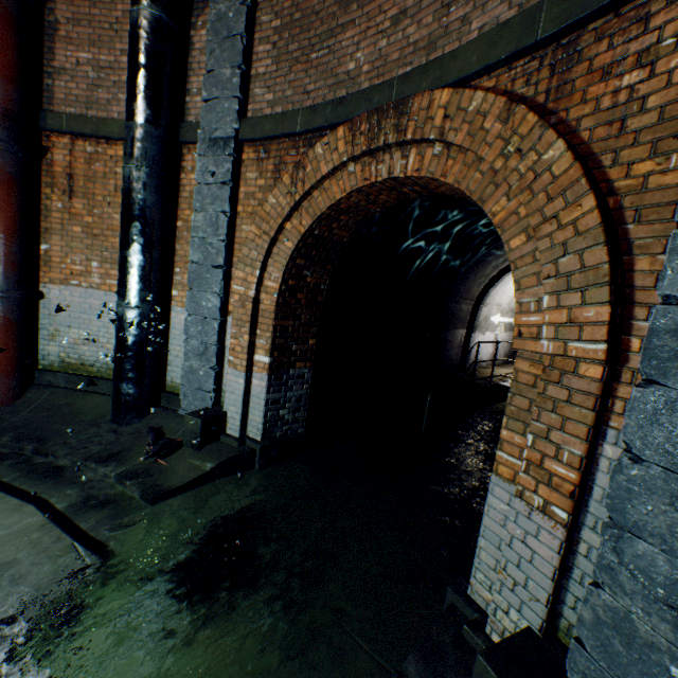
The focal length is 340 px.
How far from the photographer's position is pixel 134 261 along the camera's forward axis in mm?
4961

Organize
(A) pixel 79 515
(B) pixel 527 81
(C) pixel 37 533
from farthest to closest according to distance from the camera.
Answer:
(A) pixel 79 515, (C) pixel 37 533, (B) pixel 527 81

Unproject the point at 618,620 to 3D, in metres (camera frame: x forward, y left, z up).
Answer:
(1.75, -1.45, -1.46)

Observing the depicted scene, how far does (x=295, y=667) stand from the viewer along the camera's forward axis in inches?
99.6

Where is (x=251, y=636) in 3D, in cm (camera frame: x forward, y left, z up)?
(284, 73, -249)

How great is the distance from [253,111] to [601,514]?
5.77 meters

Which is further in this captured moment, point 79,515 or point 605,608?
point 79,515

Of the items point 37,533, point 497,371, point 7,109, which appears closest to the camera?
point 37,533

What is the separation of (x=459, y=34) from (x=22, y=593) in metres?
6.06

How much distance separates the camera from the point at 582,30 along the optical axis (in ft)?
7.41

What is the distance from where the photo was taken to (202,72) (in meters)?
5.06

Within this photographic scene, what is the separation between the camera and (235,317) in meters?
5.00

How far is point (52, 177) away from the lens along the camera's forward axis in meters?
5.60

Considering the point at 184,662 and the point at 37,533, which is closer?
the point at 184,662

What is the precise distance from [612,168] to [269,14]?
492 centimetres

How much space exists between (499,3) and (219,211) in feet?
12.5

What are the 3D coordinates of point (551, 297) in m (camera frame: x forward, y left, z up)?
(2.22, -1.39, 0.27)

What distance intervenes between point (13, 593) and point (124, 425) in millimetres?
2716

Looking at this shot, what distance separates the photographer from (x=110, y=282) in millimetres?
5789

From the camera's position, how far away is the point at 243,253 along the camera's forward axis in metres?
4.82

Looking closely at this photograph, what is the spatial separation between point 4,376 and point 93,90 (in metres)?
4.77

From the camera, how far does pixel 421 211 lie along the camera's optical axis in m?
6.09
